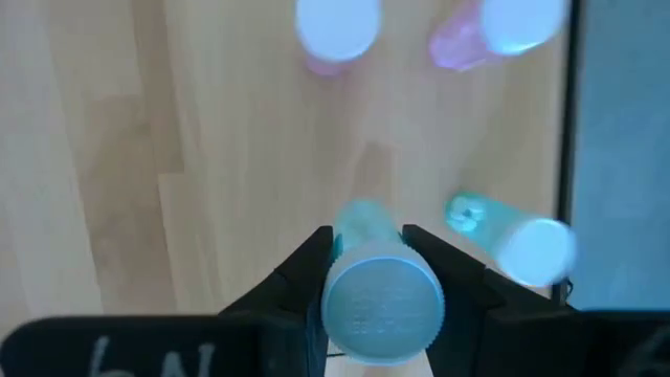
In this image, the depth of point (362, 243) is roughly 7.7 cm.
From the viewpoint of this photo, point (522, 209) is 18.1 cm away.
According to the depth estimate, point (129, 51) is 19.7 cm from the camera.
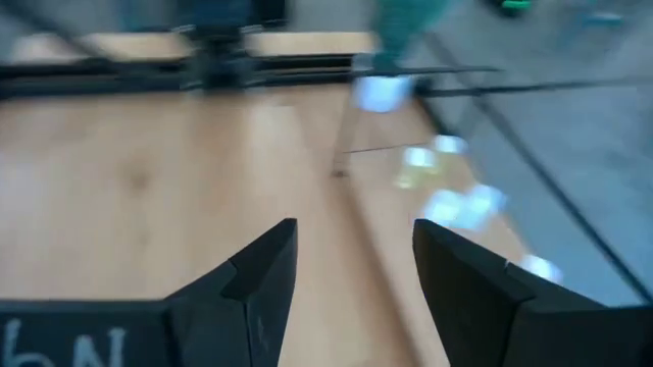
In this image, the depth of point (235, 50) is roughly 56.1 cm.
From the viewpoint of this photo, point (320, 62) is 68.6 cm away.
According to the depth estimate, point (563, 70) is 276.7 cm from the camera.
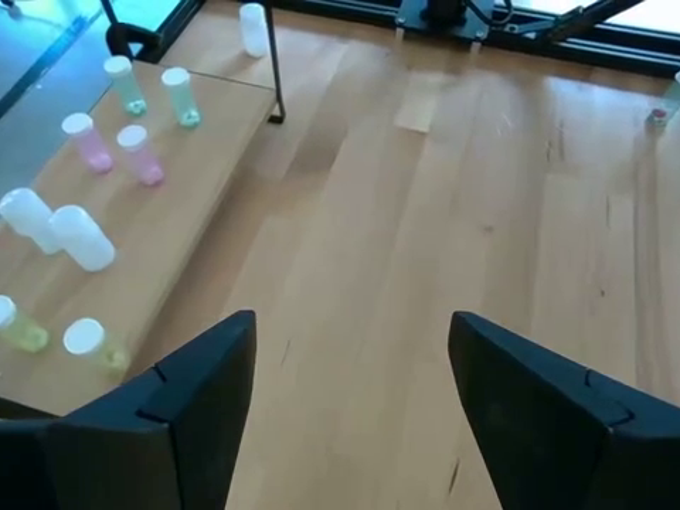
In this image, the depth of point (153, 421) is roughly 5.8 cm.
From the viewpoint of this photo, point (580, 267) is 47.8 cm away.
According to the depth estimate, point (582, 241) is 49.3 cm from the camera.
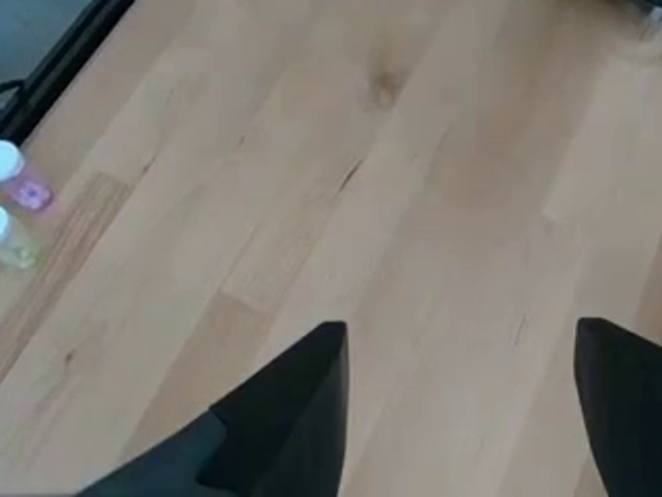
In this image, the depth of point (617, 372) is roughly 8.5 cm.
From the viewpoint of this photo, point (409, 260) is 49.3 cm away.
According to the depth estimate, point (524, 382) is 46.0 cm from the camera.
